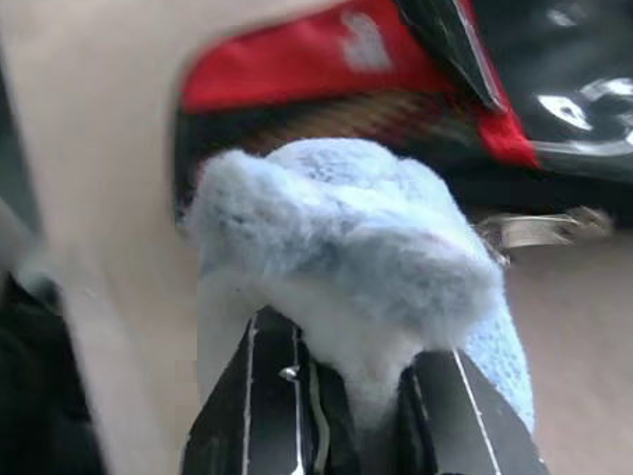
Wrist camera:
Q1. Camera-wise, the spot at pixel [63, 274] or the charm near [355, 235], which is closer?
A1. the charm near [355, 235]

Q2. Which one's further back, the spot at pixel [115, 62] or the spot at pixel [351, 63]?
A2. the spot at pixel [115, 62]

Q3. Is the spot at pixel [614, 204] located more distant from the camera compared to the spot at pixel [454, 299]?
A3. yep

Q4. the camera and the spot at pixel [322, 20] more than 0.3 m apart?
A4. nope

